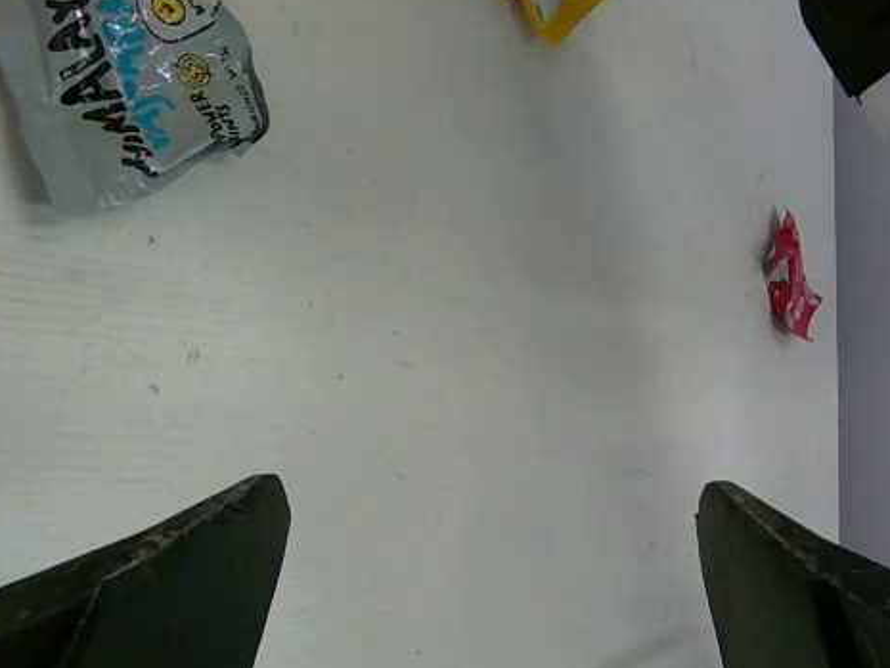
Prompt: Would the NumPy slice img[:, :img.shape[1] // 2] include the silver-blue packet at (133, 83)?
Response: yes

Prompt: Camera's-eye view: which sideways move, right or left, would risk hitting the silver-blue packet at (133, 83)?
Response: left

